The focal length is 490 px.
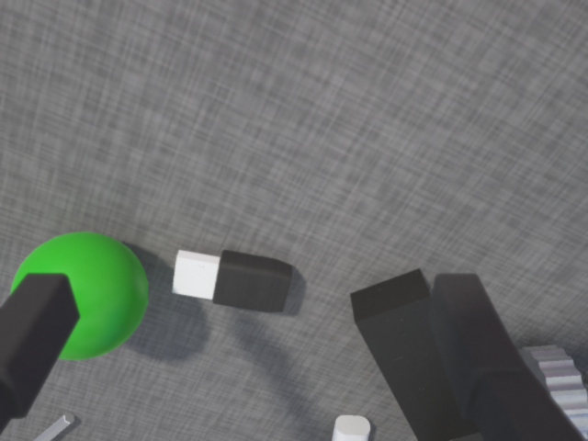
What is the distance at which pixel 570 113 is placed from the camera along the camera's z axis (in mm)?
158

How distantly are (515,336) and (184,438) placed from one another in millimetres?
162

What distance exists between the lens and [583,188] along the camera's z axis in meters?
0.172

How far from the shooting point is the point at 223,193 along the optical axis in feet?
0.563

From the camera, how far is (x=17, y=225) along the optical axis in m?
0.178

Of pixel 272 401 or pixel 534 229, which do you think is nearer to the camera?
pixel 534 229

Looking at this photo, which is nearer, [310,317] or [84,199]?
[84,199]

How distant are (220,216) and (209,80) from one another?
4.9cm

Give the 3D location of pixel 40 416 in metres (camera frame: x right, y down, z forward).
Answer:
(-0.119, 0.092, 0.230)

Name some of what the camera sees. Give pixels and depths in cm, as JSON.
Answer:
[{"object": "block", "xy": [410, 355], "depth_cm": 18.9}, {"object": "plug", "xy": [234, 279], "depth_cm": 17.7}, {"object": "ball", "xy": [96, 288], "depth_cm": 14.9}]

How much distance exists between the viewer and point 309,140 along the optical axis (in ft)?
0.531

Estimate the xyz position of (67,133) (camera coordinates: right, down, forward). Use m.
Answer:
(-0.074, -0.028, 0.160)

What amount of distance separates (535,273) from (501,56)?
0.286 feet

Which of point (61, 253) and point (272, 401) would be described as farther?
point (272, 401)

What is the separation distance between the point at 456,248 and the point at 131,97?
0.413ft

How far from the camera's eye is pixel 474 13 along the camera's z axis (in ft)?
0.468

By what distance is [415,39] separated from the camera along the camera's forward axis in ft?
0.480

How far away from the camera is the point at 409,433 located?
9.39 inches
